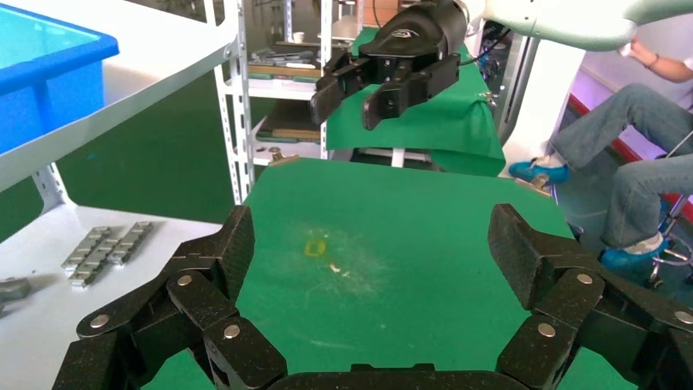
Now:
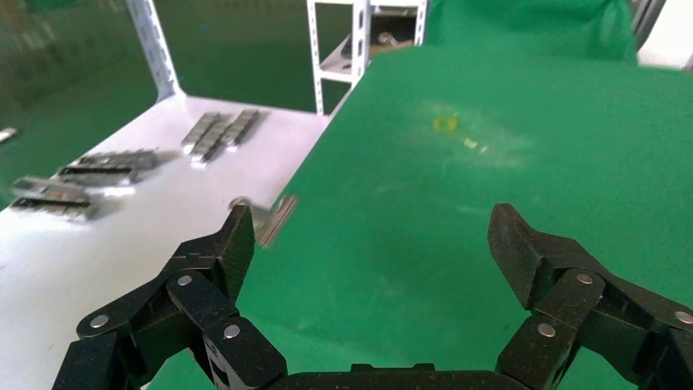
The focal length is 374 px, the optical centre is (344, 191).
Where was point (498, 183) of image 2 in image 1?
[353, 311]
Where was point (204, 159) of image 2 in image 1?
[86, 283]
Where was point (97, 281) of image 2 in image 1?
out of view
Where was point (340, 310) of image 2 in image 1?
out of view
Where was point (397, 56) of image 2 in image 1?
[282, 170]
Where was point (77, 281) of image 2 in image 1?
out of view
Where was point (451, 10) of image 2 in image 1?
[348, 108]
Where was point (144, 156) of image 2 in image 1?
[14, 285]
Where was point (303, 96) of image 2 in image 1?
[220, 173]
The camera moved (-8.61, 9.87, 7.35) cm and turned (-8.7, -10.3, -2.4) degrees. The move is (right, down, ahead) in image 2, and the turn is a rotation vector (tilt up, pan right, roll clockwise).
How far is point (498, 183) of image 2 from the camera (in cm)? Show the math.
Match in image 1: (353, 311)
Lens distortion: small
Without the rotation = (353, 311) rotated by (8.7, 10.3, 2.4) degrees = (416, 254)
Disparity in x = 416 - 498 = -82 px
Pixels from centre = 416 - 344 = 72 px
Depth = (focal length * move right - pixels from centre * move ahead) / disparity = (374 * (-8.61) - 72 * 7.35) / (-82) = (-3220.14 - 529.2) / (-82) = -3749.34 / (-82) = 45.7 cm
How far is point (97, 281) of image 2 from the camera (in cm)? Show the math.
Match in image 1: out of view, so can't triangulate
Depth ≈ 48.2 cm
